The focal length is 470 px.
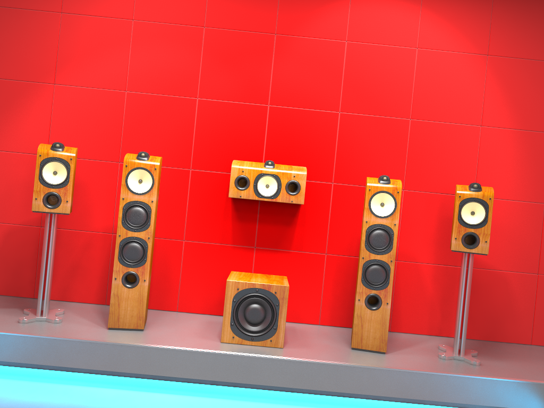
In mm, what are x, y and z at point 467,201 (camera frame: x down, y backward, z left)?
(-17, -2772, -1152)

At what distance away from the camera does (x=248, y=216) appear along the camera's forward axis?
330 cm

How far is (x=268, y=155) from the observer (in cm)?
330

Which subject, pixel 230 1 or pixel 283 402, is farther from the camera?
pixel 230 1

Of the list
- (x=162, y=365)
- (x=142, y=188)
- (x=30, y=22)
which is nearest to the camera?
(x=162, y=365)

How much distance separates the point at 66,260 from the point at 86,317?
543mm

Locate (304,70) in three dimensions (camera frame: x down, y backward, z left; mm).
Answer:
(-932, -3299, -229)

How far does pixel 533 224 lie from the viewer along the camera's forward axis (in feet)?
10.9

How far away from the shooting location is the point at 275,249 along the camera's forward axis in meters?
3.30

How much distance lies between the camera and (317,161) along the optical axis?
330 centimetres

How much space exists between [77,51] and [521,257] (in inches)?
135

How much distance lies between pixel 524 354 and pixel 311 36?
8.39ft

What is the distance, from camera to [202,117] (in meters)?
3.29

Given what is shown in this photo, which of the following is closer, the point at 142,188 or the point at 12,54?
the point at 142,188

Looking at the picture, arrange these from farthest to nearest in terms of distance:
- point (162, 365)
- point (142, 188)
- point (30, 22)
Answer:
1. point (30, 22)
2. point (142, 188)
3. point (162, 365)

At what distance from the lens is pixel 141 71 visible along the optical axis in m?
3.29

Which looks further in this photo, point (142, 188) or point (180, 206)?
point (180, 206)

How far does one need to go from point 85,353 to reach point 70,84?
185 centimetres

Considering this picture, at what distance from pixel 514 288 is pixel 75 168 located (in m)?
3.05

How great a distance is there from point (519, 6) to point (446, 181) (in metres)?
1.34

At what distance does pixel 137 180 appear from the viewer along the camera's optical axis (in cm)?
276

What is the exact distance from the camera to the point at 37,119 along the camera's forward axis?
3.28 meters

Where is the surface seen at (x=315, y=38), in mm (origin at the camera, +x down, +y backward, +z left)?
(-1159, -3299, -303)
